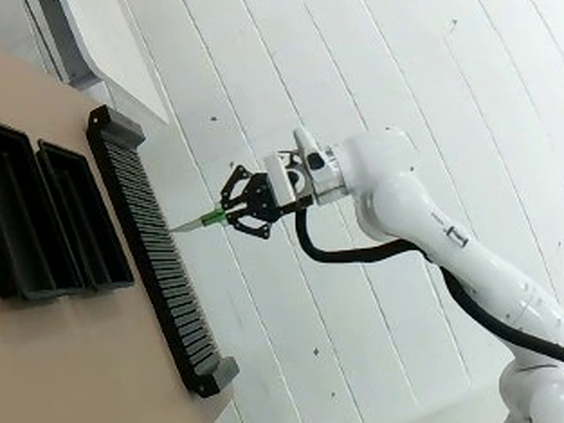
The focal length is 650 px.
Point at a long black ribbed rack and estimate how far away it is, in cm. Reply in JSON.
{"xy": [116, 137], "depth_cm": 103.3}
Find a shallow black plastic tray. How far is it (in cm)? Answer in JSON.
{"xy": [80, 204], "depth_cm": 80.9}
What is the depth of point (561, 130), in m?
1.900
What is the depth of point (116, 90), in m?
1.382
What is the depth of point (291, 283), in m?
2.111
